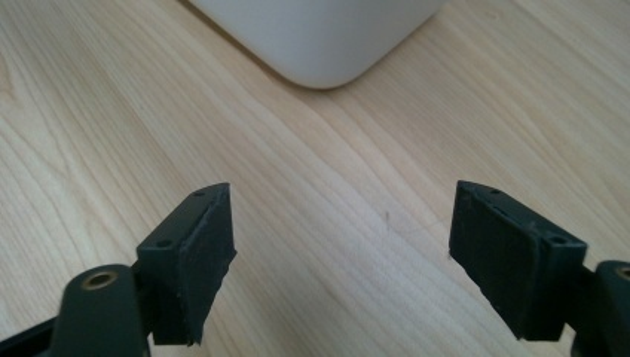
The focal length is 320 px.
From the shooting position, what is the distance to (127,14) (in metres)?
0.179

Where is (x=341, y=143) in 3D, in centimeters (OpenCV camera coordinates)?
(1.4, -1.9, 17.3)

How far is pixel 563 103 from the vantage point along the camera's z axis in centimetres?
22.7

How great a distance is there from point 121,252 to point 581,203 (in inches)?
9.69

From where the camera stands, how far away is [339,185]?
16.3cm

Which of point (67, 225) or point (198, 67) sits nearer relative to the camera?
point (67, 225)

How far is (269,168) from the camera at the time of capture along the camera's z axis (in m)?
0.159

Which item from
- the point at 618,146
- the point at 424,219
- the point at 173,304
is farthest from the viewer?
the point at 618,146

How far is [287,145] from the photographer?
16.6cm

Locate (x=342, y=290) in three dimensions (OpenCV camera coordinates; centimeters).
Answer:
(1.2, 4.9, 14.1)

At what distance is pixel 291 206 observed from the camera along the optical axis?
153mm

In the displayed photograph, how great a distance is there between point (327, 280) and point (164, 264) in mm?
90

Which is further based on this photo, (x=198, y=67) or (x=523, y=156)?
(x=523, y=156)

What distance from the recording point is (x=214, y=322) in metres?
0.126

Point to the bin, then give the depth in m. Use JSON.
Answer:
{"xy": [327, 45], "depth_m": 0.142}

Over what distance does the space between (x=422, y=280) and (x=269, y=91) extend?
12.5 cm

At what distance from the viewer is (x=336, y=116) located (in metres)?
0.180

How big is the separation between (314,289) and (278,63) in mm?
111
